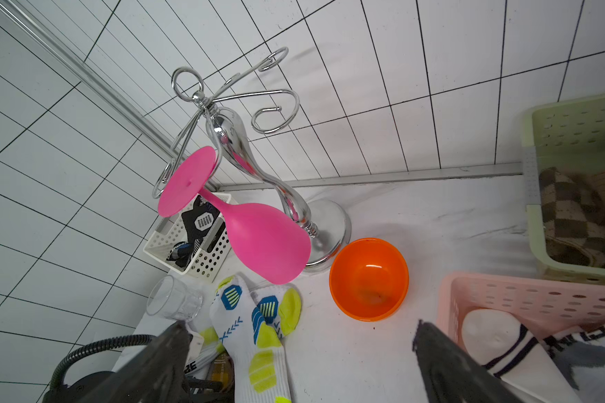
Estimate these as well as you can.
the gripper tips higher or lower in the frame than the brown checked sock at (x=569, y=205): Lower
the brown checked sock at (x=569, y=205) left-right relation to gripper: Right
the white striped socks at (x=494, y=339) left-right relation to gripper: Right
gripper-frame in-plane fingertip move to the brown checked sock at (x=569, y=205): 310 millimeters right / 32 millimeters down
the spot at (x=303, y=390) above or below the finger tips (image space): Below
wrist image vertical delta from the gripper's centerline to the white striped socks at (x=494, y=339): 150 millimeters down
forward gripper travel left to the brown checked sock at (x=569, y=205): 178 millimeters
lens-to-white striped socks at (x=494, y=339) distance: 256 millimeters
